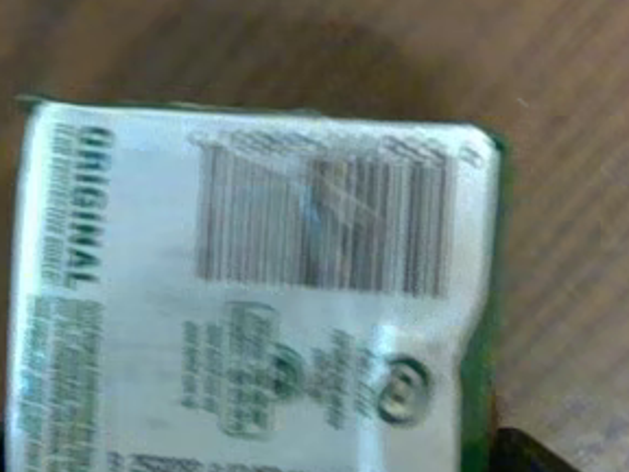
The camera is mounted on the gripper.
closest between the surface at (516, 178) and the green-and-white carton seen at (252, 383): The green-and-white carton seen at (252, 383)
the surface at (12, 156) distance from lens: 104 millimetres
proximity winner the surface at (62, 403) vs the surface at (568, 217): The surface at (62, 403)
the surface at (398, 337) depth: 73 millimetres
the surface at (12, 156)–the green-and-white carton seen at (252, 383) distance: 56 millimetres
